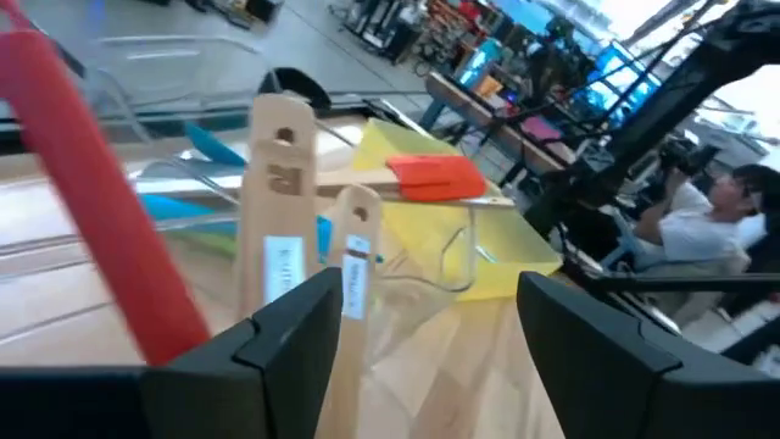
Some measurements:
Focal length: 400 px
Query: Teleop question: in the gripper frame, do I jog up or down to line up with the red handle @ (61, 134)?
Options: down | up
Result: up
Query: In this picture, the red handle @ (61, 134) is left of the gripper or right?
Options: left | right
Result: left
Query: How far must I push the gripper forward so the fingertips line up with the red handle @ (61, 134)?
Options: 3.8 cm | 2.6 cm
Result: 3.8 cm
